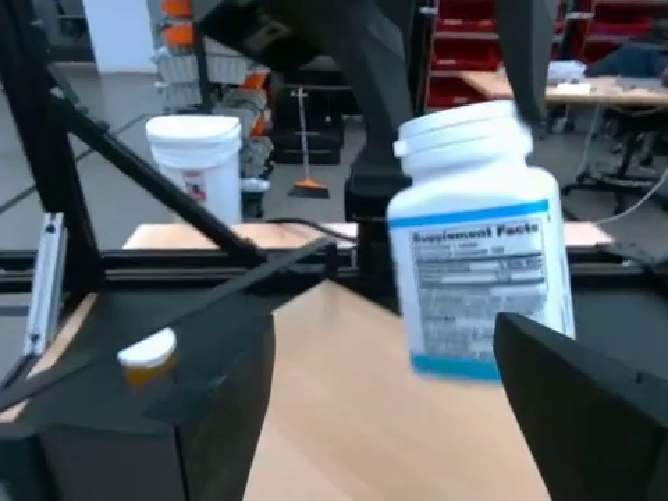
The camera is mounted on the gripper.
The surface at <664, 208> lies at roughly 280.0 centimeters from the camera.
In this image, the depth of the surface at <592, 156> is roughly 328.7 centimeters.
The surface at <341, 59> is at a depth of 15.8 centimeters.
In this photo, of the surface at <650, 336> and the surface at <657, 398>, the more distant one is the surface at <650, 336>.
